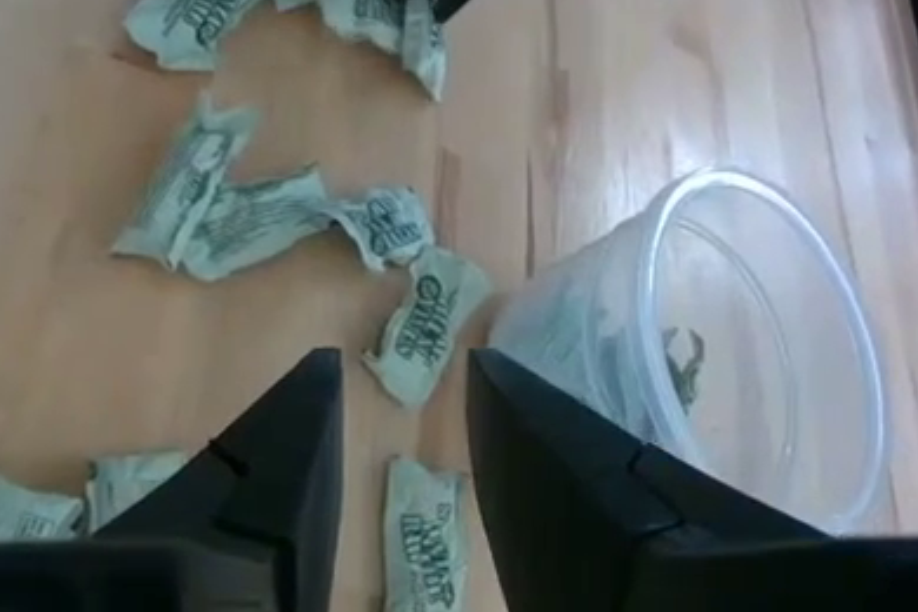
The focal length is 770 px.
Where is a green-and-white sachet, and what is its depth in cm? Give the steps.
Pixel: (443, 297)
Endpoints: (397, 310), (452, 342)
Size in the image = √((452 − 397)² + (342 − 310)²) = 64 px
Real size ≈ 2.1 cm
Distance from the camera = focal length × real size / size in the image = 770 × 2.1 / 64 = 25.3 cm
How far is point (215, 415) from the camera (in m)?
0.215
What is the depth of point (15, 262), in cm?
20.0
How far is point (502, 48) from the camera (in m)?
0.319
